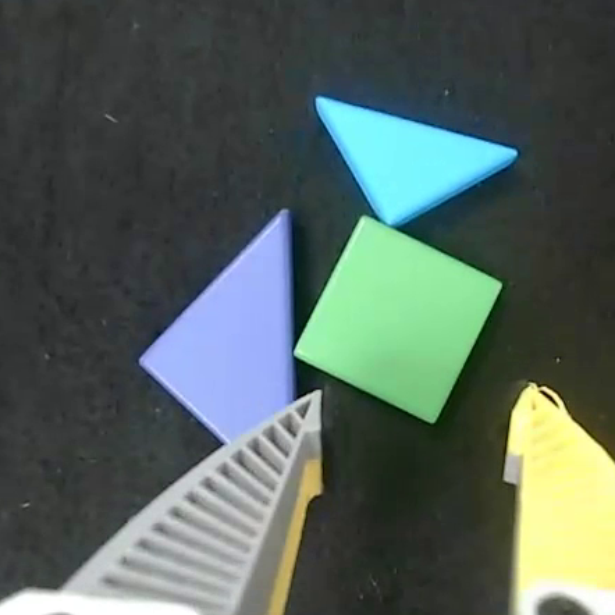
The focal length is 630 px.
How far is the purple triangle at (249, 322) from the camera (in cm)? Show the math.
Actual size ≈ 2.5 cm
Edges: (210, 284), (294, 365)
Size in pixels = √((294 - 210)² + (365 - 284)²) = 117 px
Depth = focal length × actual size / size in pixels = 630 × 2.5 / 117 = 13.5 cm
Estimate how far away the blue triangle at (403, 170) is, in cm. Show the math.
Actual size ≈ 2.3 cm
Edges: (389, 225), (417, 123)
Size in pixels = √((417 - 389)² + (225 - 123)²) = 106 px
Depth = focal length × actual size / size in pixels = 630 × 2.3 / 106 = 13.7 cm
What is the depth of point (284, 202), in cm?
14.8
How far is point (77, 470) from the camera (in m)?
0.146
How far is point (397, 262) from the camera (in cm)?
13.7
